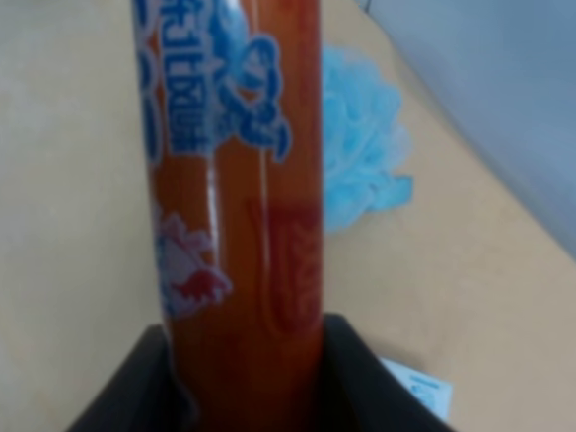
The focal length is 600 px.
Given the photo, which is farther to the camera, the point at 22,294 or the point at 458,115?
the point at 458,115

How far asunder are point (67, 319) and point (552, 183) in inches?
12.63

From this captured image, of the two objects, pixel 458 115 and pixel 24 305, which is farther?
pixel 458 115

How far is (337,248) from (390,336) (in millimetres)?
67

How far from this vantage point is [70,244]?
0.372 meters

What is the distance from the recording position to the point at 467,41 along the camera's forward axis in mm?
384

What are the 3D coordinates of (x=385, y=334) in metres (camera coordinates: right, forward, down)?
(0.059, 0.371, 0.073)

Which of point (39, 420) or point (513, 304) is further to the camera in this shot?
point (513, 304)

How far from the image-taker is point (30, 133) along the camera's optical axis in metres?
0.398

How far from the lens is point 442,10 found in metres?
0.387

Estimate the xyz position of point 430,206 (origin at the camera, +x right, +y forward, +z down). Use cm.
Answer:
(10.0, 42.8, -0.7)

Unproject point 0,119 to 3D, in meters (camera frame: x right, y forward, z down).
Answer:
(-0.188, 0.399, -0.063)

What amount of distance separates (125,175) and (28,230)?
0.222 feet

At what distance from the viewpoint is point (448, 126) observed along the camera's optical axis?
0.460 meters

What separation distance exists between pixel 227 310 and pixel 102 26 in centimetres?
39.9

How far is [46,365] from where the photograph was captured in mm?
336

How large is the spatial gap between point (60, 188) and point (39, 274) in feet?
0.190

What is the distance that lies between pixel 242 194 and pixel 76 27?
0.399 meters

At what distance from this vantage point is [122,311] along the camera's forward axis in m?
0.358

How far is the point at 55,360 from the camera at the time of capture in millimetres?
338

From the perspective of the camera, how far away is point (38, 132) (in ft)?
1.309
